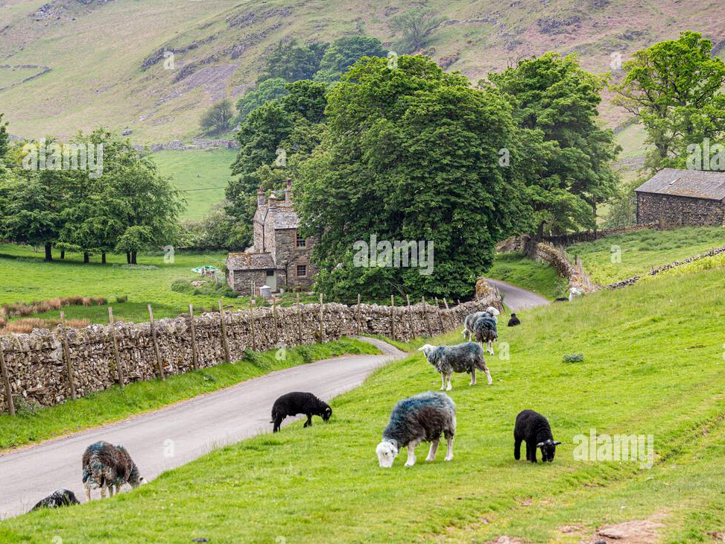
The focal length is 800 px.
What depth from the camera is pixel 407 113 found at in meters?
62.3

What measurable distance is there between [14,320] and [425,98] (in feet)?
114

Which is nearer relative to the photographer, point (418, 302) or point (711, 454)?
point (711, 454)

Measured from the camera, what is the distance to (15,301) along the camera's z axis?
6559cm

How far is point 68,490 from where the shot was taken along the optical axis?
58.2 feet

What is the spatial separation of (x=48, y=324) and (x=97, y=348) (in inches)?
1063

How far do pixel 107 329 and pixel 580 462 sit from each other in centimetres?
2155

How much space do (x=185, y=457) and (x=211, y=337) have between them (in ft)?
56.1

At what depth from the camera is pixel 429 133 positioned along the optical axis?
60.9m

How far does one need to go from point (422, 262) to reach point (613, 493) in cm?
4427

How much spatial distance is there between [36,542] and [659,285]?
130 ft

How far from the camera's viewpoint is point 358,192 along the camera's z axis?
61804 mm

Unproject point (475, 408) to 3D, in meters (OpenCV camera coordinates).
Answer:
(3.36, 4.05, 23.73)

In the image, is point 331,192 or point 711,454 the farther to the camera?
point 331,192

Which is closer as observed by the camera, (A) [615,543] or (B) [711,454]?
(A) [615,543]

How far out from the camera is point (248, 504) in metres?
14.6

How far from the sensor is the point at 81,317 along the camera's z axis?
2400 inches

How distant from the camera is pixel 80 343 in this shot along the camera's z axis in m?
31.4

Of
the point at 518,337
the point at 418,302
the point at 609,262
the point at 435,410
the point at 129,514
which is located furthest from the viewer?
the point at 609,262

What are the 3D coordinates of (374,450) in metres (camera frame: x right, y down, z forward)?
(0.29, 4.35, 19.49)

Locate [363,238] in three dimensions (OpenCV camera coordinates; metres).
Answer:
(0.13, -2.60, 61.61)

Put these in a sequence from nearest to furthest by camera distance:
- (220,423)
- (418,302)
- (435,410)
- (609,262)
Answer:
(435,410) < (220,423) < (418,302) < (609,262)

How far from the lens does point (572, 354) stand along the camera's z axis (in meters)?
31.0
